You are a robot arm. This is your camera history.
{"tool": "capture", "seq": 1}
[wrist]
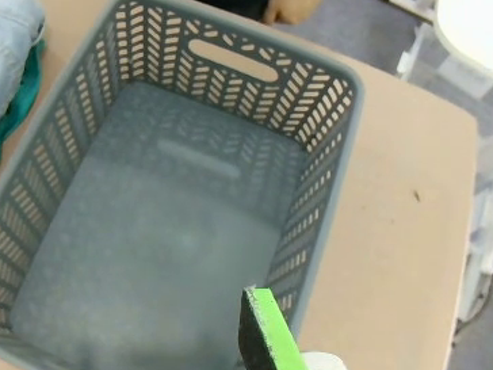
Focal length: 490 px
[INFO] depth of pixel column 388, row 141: 20.5 inches
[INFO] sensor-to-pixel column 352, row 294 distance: 17.7 inches
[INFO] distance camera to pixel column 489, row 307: 57.8 inches
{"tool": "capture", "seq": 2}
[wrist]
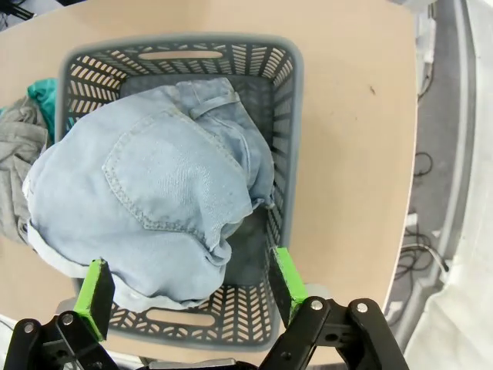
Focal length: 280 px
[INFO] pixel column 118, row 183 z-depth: 7.9 inches
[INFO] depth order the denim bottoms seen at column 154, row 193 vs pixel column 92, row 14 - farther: pixel column 92, row 14
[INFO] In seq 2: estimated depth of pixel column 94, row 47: 7.8 inches
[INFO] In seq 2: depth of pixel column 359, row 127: 13.0 inches
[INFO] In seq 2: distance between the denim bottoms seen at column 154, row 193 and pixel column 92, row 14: 12.2 inches
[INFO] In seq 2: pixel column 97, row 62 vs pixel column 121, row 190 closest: pixel column 121, row 190
